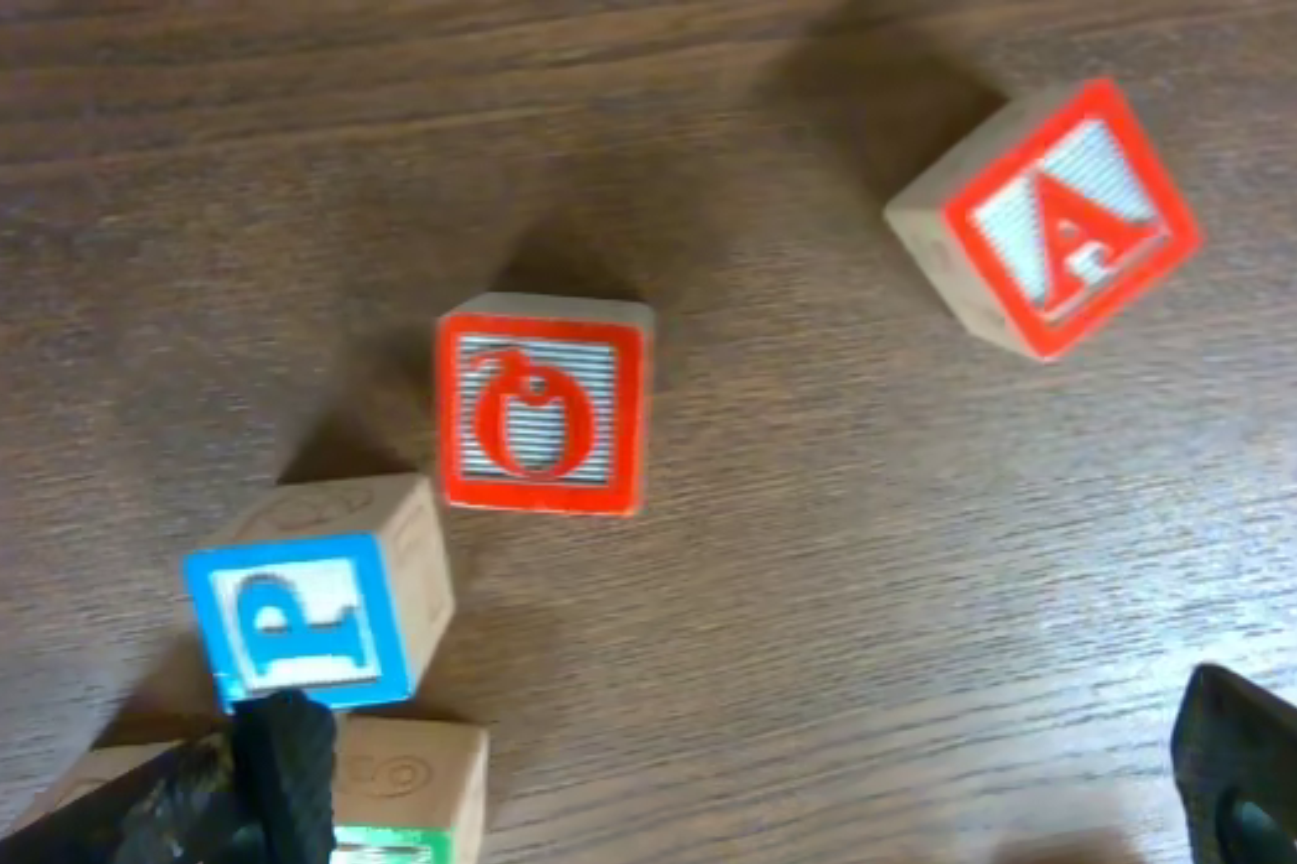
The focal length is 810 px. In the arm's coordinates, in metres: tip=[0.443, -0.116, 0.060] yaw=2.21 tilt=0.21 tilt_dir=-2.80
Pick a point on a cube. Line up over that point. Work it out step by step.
Cube: at (318, 583)
Going straight down, the gripper lands at: (702, 532)
Error right in the image ≈ -0.061 m
Error up in the image ≈ 0.004 m
Image right, in the arm's axes = (cos(yaw), sin(yaw)) = (cos(2.21), sin(2.21)) = (-0.597, 0.803)
Image up, in the arm's axes = (-sin(yaw), cos(yaw)) = (-0.803, -0.597)
Move = error right × image right + error up × image up = -0.061 × (-0.597, 0.803) + 0.004 × (-0.803, -0.597) = (0.033, -0.051) m
Target = tip + move = (0.443, -0.116) + (0.033, -0.051) = (0.476, -0.167) m
Length of the move = √(0.033² + (-0.051)²) = 0.061 m
Lined up before moving (within 0.02 m)? 0.061 ≥ 0.02, so no
